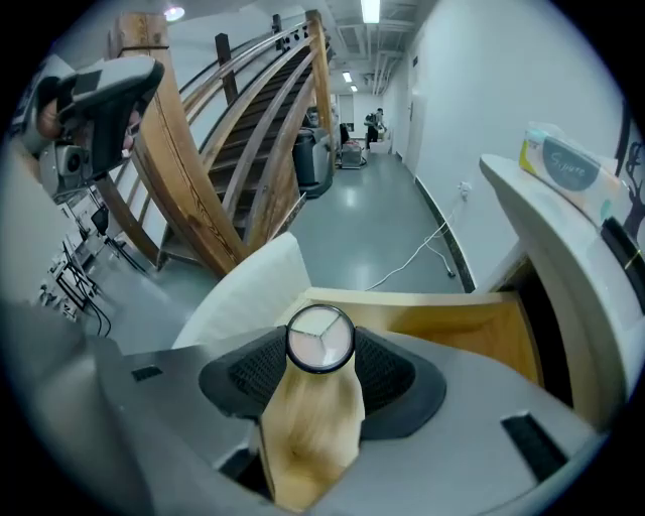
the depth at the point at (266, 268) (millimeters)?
The point at (266, 268) has a depth from the camera of 115 mm.

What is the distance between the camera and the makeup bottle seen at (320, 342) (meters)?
Along the camera's viewing axis, the makeup bottle seen at (320, 342) is 0.095 m out.

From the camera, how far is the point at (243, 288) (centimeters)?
Measured from the camera, the point at (243, 288) is 10.2 cm away.

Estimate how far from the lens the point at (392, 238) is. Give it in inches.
The point at (392, 238) lies at roughly 43.6 in from the camera.

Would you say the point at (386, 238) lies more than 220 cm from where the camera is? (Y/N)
N.

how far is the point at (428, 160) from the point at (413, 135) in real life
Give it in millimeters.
The vector from the point at (413, 135) to the point at (428, 160) has a length of 869 mm.

